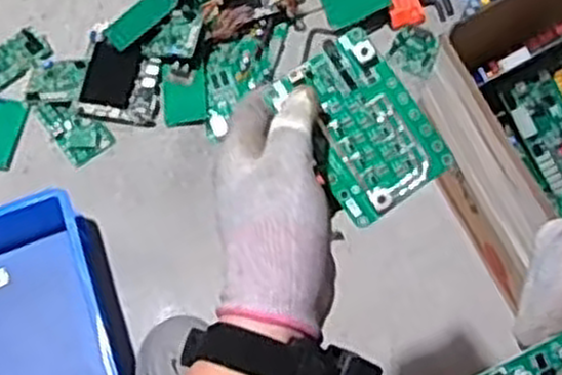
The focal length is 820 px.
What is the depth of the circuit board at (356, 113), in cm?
48.4
